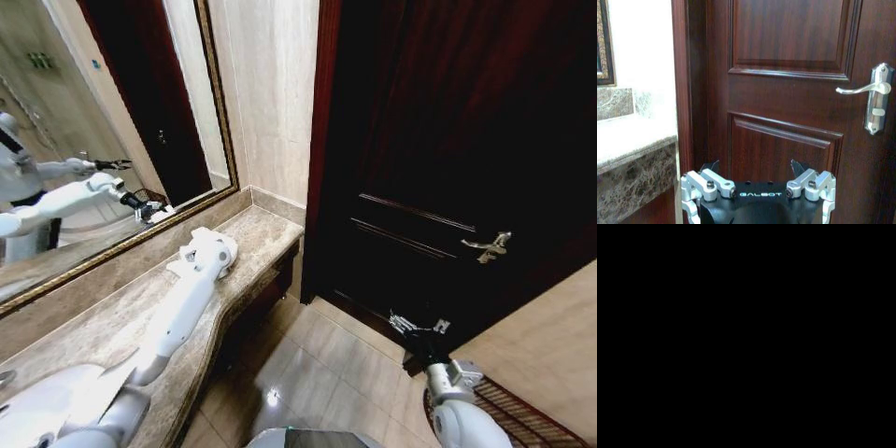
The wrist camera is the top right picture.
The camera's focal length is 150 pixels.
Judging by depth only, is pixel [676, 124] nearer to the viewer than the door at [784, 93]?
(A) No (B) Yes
A
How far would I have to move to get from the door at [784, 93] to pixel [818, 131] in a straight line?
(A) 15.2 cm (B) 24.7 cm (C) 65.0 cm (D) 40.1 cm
A
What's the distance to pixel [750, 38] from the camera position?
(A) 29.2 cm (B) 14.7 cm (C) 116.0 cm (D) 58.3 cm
D
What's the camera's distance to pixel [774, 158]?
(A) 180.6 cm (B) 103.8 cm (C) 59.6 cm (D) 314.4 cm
C
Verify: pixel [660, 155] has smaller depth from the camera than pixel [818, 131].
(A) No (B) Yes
A
